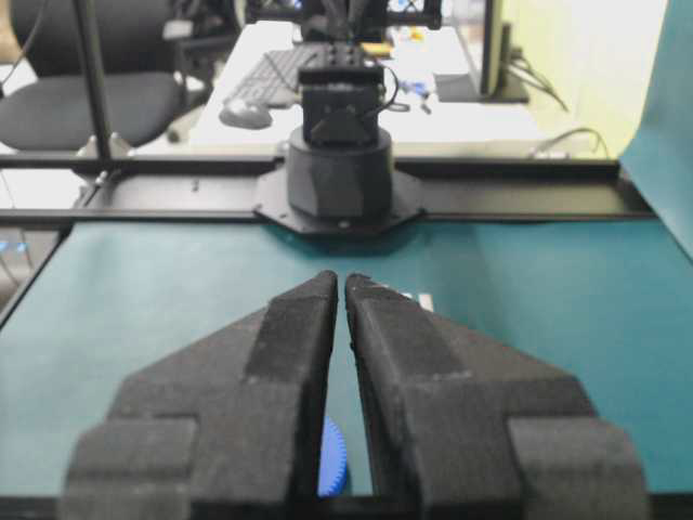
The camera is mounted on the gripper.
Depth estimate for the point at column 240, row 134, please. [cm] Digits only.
110.3
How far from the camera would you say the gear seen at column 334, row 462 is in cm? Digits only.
47.0
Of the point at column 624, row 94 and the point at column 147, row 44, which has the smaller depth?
point at column 624, row 94
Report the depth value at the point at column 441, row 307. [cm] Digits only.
67.4
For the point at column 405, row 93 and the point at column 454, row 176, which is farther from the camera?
point at column 405, row 93
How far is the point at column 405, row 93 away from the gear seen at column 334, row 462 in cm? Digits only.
98.4
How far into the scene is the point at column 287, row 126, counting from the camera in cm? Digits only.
113.5
